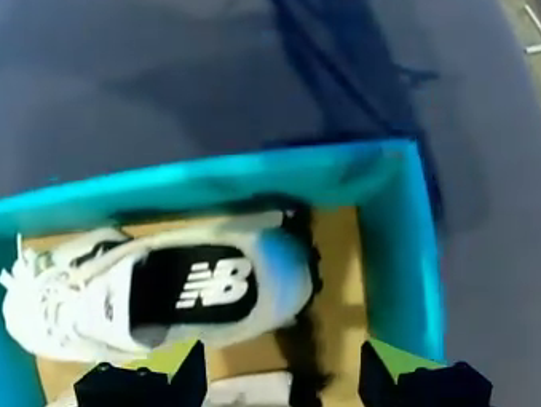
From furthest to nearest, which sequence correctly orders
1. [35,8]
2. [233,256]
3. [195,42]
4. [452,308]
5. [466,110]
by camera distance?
[35,8], [195,42], [466,110], [452,308], [233,256]

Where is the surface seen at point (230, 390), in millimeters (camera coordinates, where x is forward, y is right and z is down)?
(247, -34, 153)

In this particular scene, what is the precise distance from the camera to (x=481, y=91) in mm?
284

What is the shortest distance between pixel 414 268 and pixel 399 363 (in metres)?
0.067

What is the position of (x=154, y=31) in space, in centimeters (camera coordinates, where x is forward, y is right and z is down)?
(32.2, -12.9, -19.0)

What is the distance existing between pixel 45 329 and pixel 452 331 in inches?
13.52

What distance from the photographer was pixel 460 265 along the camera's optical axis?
0.267 metres

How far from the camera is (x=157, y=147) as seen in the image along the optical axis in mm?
303

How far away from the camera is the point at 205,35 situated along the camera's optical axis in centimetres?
31.5

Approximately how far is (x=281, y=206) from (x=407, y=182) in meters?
0.126

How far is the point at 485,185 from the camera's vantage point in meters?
0.273

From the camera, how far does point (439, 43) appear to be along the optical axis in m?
0.294

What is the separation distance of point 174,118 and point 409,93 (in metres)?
0.224

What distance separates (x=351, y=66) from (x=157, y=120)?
0.193 meters

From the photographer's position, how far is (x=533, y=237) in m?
0.262

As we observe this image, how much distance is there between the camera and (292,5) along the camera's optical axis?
31.2 centimetres

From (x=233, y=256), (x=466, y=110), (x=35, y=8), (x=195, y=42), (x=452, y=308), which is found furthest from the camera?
(x=35, y=8)

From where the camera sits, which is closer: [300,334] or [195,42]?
[300,334]

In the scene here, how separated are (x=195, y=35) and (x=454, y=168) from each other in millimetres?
287

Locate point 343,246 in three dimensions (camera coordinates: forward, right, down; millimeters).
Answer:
(273, 60, 36)

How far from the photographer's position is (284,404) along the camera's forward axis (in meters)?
0.224

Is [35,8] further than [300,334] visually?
Yes
